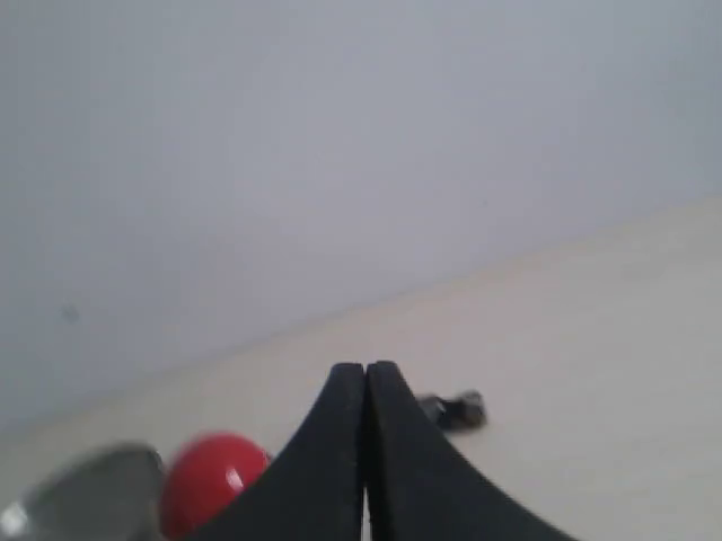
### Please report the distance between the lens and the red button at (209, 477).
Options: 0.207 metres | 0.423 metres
0.423 metres

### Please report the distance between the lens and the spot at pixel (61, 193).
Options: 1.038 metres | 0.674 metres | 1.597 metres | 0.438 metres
0.674 metres

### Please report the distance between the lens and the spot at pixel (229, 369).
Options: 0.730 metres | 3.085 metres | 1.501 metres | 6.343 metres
0.730 metres

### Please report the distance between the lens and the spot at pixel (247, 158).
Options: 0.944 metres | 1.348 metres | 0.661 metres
0.661 metres

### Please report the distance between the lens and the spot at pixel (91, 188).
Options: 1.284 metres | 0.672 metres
0.672 metres

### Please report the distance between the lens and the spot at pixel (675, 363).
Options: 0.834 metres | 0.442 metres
0.442 metres

